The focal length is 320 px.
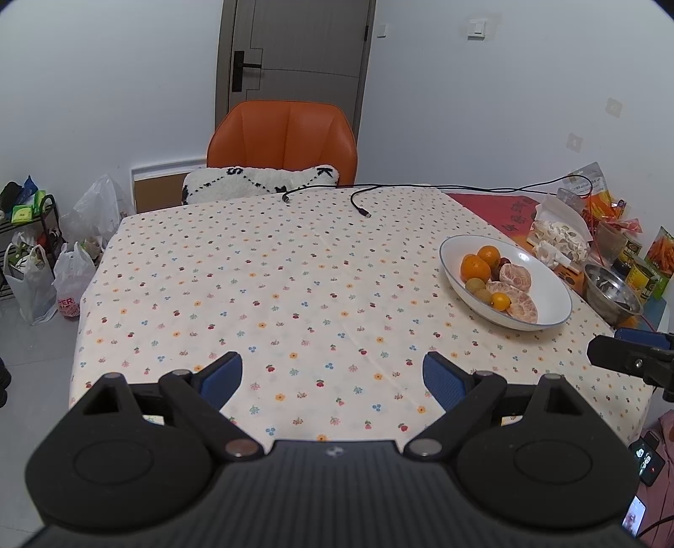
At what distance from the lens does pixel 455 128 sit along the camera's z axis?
117.2 centimetres

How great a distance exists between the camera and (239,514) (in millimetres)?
40

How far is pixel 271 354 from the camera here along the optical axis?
28.0 centimetres

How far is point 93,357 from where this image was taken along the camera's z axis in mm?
234

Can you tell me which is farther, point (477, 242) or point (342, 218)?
point (342, 218)

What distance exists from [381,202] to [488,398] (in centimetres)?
57.9

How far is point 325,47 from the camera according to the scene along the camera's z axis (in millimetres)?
1424

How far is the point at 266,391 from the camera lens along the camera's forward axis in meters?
0.25

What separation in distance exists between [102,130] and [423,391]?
1799mm

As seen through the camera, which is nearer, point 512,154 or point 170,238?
point 170,238

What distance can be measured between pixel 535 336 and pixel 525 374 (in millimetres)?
79

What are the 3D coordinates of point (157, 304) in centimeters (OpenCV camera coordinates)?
(-19.6, 2.5, 30.6)

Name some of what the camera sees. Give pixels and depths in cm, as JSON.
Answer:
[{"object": "flower-print tablecloth", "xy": [261, 274], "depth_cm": 37.7}]

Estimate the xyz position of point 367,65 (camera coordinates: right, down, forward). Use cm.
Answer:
(19.7, -131.8, 157.7)

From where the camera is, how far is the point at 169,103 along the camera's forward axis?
126.4cm

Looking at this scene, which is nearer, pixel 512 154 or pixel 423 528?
pixel 423 528

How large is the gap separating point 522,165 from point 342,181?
66.4cm

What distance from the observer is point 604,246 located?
525 millimetres
